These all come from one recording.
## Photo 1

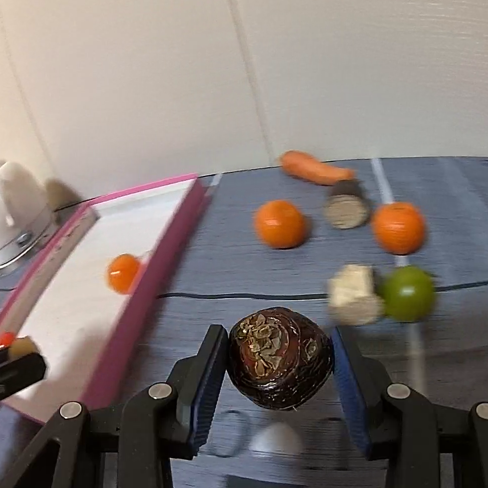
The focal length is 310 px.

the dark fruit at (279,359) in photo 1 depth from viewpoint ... 0.104 m
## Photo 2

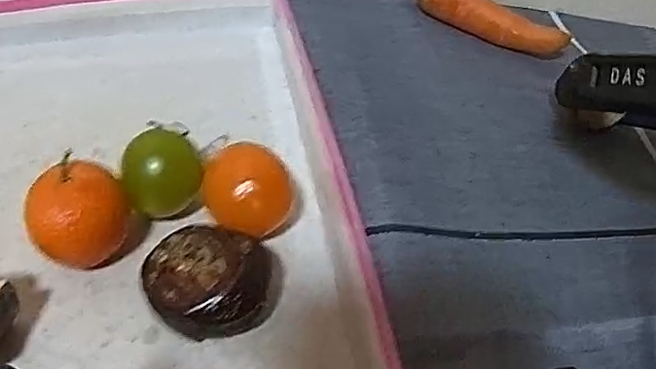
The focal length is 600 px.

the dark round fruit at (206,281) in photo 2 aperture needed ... 0.043 m
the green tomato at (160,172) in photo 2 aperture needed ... 0.031 m
